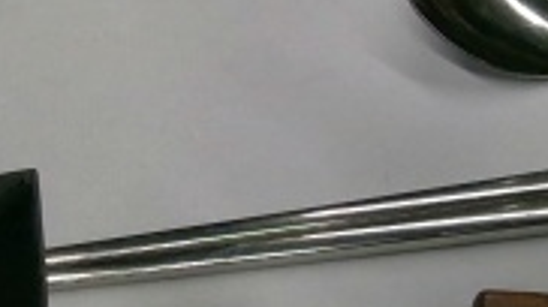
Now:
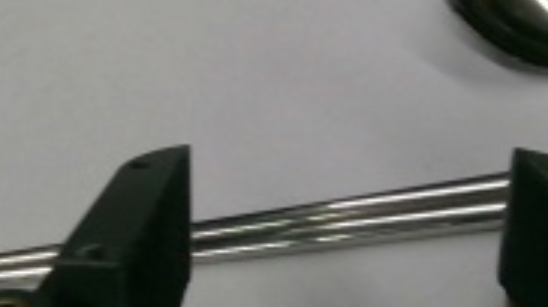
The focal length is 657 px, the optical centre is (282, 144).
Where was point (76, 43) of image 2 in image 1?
[17, 43]
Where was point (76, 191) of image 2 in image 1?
hidden
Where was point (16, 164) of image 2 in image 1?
out of view
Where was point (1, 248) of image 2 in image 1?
out of view
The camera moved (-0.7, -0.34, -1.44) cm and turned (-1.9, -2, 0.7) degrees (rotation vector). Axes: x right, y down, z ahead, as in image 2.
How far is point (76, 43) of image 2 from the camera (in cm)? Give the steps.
Match in image 1: (17, 43)
Lens distortion: small
With the camera's turn undone = (17, 43) rotated by (1.9, 2, -0.7) degrees = (41, 25)
Disparity in x = 41 - 76 = -35 px
Pixels from centre = 41 - 282 = -241 px
Depth = (focal length · move right - pixels from centre · move ahead) / disparity = (657 · (-0.7) - (-241) · (-1.44)) / (-35) = (-459.9 - 347.04) / (-35) = -806.94 / (-35) = 23.1 cm
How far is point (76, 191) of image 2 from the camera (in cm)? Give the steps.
Match in image 1: hidden, so can't triangulate
Depth ≈ 18.3 cm
